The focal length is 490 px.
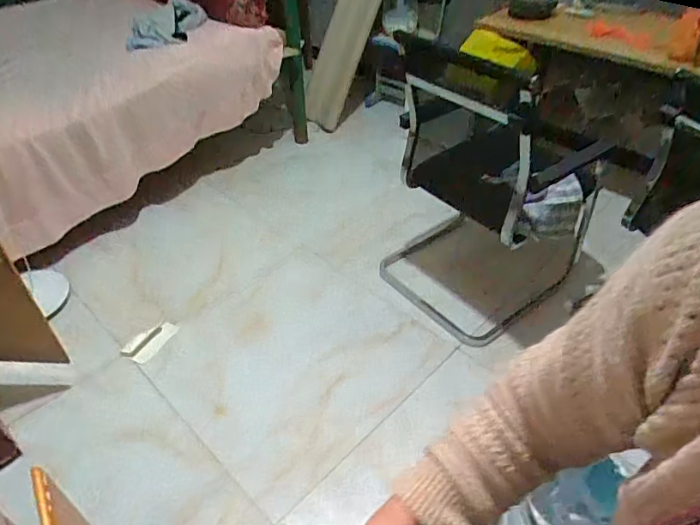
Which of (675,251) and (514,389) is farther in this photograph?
(514,389)

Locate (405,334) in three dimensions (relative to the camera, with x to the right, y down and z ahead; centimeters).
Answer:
(19.7, 25.8, 175.4)

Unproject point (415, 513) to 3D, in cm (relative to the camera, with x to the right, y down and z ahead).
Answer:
(5.2, 20.0, 39.2)

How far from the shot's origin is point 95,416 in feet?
5.424

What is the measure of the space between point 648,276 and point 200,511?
4.310 ft

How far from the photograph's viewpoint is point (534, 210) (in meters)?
1.471

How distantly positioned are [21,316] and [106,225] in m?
0.814

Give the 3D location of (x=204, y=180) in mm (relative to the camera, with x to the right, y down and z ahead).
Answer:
(-616, -347, 2089)

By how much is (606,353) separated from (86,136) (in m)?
1.942

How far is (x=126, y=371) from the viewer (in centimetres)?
168.0

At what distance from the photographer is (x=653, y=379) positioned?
0.837 feet

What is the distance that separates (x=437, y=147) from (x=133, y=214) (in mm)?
1368

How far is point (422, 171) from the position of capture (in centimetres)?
177.3

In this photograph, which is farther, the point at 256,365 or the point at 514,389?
the point at 256,365

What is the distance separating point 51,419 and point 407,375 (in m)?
1.192

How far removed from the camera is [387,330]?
1750 mm

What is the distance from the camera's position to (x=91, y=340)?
162.6 cm

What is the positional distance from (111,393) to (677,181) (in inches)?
77.55

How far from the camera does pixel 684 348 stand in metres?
0.232

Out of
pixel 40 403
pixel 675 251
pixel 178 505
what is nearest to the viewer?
pixel 675 251

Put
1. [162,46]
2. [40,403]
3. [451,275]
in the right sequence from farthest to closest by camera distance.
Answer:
[162,46]
[451,275]
[40,403]

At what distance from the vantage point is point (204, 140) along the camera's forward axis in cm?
224.3
